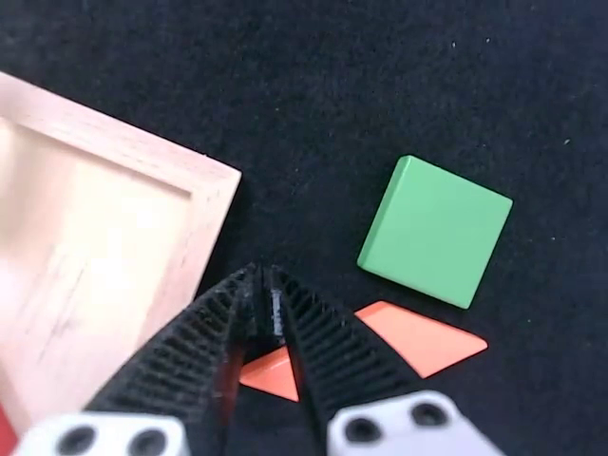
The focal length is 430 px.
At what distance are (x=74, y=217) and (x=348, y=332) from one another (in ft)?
0.269

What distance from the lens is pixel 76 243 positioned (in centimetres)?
12.2

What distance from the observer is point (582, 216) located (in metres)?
0.143

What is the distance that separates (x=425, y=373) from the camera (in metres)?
0.131

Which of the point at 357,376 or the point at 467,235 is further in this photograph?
the point at 467,235

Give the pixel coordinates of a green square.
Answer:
(434, 231)

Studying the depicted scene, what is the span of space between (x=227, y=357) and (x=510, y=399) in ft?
0.339

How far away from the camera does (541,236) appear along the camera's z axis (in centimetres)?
14.1

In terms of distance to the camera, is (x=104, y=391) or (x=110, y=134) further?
(x=110, y=134)

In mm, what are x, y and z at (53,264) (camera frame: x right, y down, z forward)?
(-69, 12, 122)

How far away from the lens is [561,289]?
5.65 inches

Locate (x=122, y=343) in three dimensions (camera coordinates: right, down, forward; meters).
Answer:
(-0.051, 0.035, 0.125)

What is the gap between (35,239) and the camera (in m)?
0.121

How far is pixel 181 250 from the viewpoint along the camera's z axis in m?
0.125

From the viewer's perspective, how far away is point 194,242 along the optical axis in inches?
4.94

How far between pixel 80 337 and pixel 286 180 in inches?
2.93

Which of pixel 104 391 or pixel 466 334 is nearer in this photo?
pixel 104 391

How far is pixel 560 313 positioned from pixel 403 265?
6.2 cm
